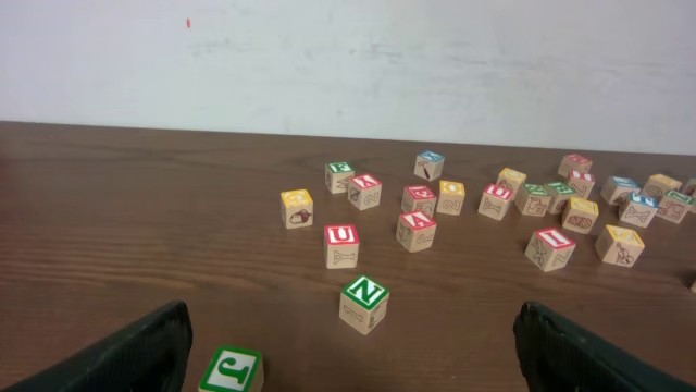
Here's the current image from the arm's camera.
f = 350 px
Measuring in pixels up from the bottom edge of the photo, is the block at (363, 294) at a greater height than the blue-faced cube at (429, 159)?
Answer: no
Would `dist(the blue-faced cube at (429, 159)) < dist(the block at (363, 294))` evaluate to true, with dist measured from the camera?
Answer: no
